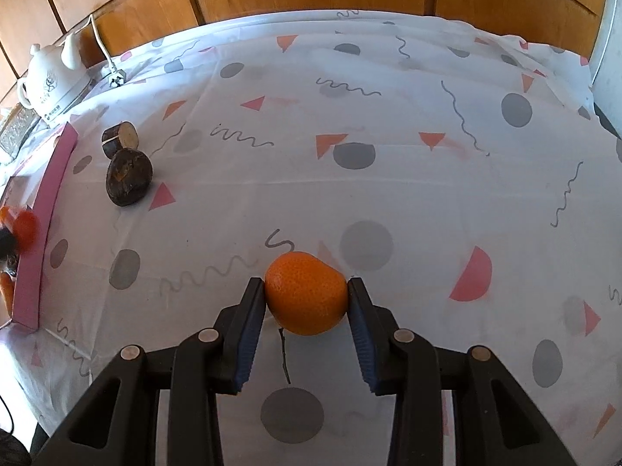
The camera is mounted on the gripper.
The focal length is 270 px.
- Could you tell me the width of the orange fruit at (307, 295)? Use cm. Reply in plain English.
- Width-wise, the orange fruit at (307, 295) comes in at 3.9 cm.
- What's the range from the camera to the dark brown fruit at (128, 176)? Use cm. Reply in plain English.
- From where the picture was taken, the dark brown fruit at (128, 176) is about 17.9 cm away.
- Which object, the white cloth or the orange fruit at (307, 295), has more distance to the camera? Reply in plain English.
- Of the white cloth and the orange fruit at (307, 295), the more remote from the camera is the white cloth.
